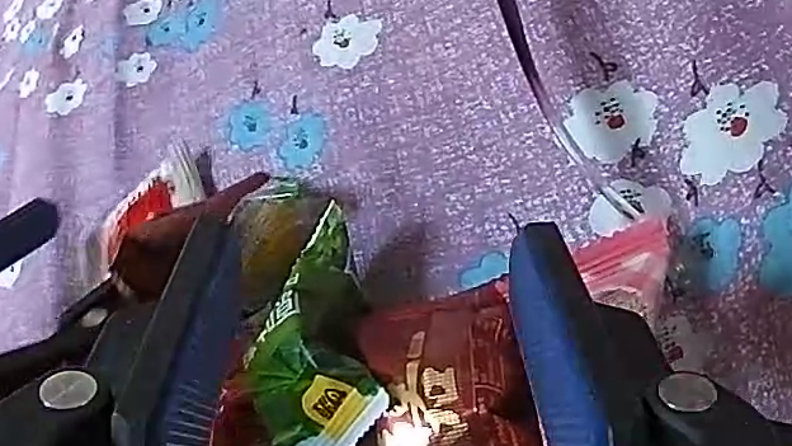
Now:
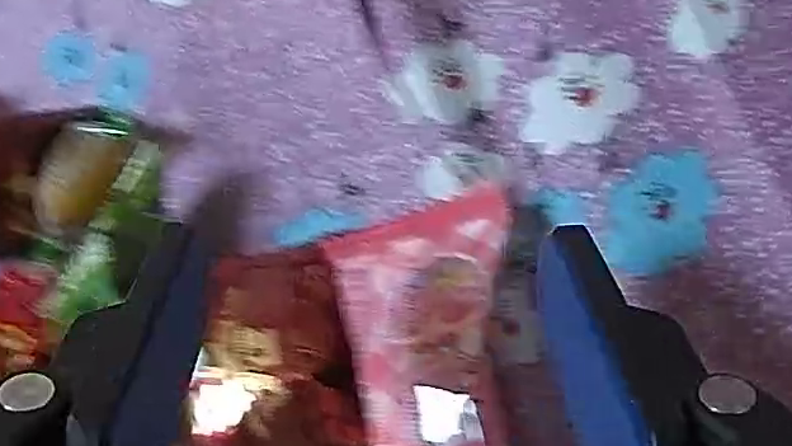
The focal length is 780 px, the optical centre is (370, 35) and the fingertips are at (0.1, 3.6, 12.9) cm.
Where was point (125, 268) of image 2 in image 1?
[311, 319]
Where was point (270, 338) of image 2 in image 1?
[450, 376]
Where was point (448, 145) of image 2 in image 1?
[612, 183]
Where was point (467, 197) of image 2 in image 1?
[631, 232]
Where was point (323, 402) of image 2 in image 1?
[500, 433]
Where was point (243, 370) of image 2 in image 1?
[426, 407]
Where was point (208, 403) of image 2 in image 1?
[398, 439]
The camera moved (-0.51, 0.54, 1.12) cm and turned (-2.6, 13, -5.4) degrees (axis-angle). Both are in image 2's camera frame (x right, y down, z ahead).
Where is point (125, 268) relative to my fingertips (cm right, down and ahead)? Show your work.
In image 1: (311, 319)
Lens distortion: too large to triangulate
Depth by eye ≈ 15.6 cm
Right of the camera ≈ -5.3 cm
Down from the camera ≈ 5.0 cm
Offset = (right, down, depth) − fingertips = (-5.3, 5.0, 15.6) − (0.1, 3.6, 12.9) = (-5.4, 1.4, 2.7) cm
Would closing now pinch that exact spot? no
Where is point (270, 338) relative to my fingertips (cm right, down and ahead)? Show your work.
In image 1: (450, 376)
Lens distortion: too large to triangulate
Depth by eye ≈ 14.4 cm
Right of the camera ≈ -2.0 cm
Down from the camera ≈ 5.9 cm
Offset = (right, down, depth) − fingertips = (-2.0, 5.9, 14.4) − (0.1, 3.6, 12.9) = (-2.1, 2.3, 1.5) cm
Would closing now pinch that exact spot? no
